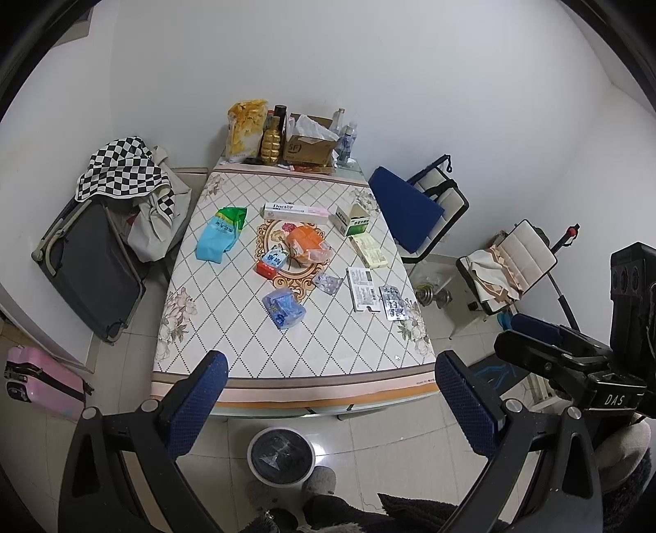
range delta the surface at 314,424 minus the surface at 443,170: -214 mm
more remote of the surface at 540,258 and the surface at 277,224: the surface at 540,258
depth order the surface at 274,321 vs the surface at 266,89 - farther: the surface at 266,89
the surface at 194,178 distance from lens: 1103 mm
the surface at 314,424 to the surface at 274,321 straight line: 765 mm
